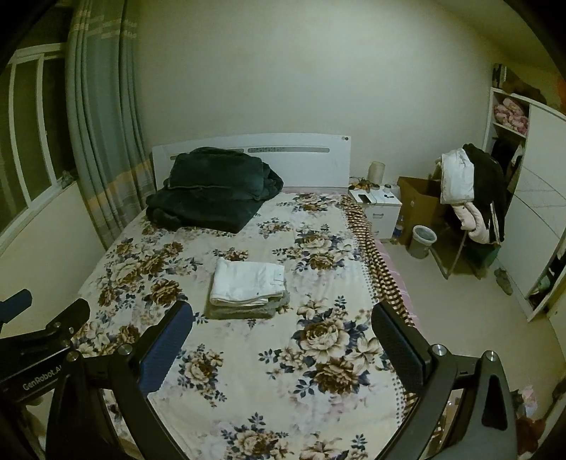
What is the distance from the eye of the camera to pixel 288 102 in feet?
4.906

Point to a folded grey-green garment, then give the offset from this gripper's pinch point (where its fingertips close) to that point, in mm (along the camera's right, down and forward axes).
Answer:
(242, 310), offset (-155, 235, 645)

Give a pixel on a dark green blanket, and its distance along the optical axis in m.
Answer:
[216, 191], 1.368 m

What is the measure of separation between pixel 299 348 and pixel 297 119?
64.56 inches

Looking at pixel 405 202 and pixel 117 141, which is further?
pixel 405 202

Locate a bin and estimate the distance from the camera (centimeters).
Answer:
(423, 241), 168.0 centimeters

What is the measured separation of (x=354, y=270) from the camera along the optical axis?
1.033 meters

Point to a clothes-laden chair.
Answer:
[474, 198]

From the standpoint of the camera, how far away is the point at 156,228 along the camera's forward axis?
51.17 inches

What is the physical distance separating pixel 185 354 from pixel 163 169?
1.728 m

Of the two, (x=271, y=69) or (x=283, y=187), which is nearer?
(x=271, y=69)

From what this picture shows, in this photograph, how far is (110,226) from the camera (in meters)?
1.247

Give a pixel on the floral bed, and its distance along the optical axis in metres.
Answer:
[269,382], 0.611 metres

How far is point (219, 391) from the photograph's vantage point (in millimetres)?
568

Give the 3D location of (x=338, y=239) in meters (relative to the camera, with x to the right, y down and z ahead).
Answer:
(0.325, 0.004, 1.245)

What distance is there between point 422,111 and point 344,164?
3.239 feet

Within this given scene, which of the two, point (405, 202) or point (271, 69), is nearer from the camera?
point (271, 69)

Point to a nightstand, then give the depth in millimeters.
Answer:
[380,205], 1690 millimeters

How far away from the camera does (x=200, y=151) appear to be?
5.013ft

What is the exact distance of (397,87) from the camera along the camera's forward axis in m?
1.335

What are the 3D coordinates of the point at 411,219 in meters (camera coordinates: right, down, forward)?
(1.207, -0.187, 1.778)

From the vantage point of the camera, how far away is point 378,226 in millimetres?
1837

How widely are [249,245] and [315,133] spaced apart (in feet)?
3.690
